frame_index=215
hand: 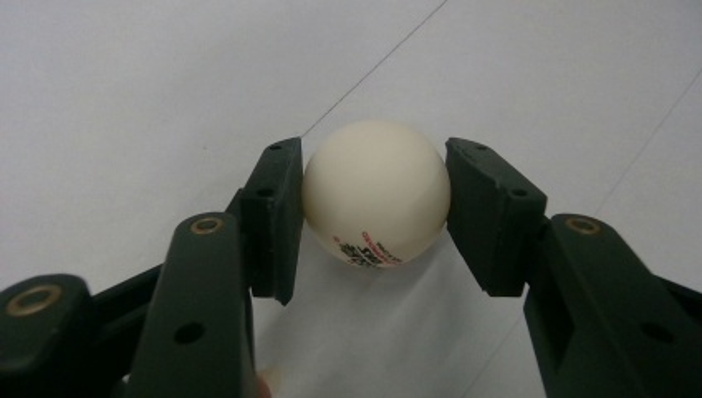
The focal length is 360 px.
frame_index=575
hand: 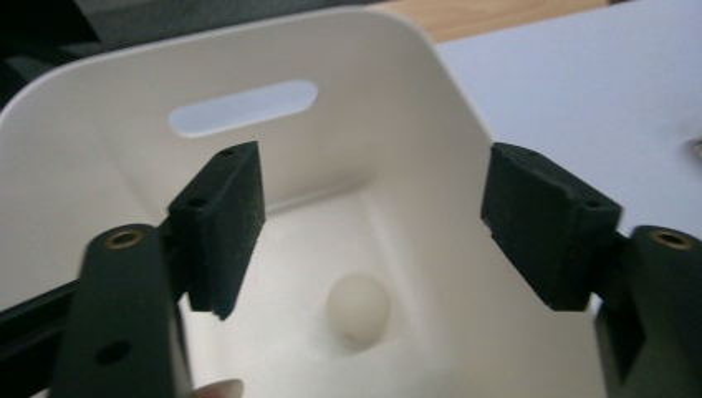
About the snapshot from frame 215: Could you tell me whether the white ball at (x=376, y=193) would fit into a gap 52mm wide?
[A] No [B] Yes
B
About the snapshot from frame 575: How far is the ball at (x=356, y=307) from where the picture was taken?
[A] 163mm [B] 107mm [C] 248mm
C
